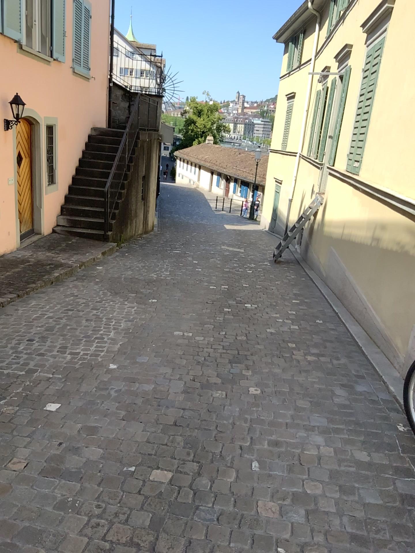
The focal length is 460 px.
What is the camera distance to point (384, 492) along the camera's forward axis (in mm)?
2244

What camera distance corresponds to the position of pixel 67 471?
7.40 ft

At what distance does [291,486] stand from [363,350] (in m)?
2.15

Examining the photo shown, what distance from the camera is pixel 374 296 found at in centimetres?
443

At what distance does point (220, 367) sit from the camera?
358cm

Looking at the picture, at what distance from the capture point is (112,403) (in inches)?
115

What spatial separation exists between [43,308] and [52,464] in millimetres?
2726

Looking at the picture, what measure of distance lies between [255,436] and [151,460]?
2.03 ft

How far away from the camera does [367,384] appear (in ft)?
11.2

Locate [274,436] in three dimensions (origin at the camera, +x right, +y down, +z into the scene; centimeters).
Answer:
(38, 93, 265)

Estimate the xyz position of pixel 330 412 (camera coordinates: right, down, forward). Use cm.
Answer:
(78, 88, 295)

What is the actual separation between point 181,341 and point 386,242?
7.37ft

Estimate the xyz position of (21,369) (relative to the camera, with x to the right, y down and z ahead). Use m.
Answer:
(-1.34, 0.68, 3.31)

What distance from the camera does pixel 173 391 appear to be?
10.3ft

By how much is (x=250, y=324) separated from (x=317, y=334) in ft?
2.21

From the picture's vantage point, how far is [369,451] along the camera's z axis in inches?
101

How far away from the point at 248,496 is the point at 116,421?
0.93 metres

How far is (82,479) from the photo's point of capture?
7.22 ft
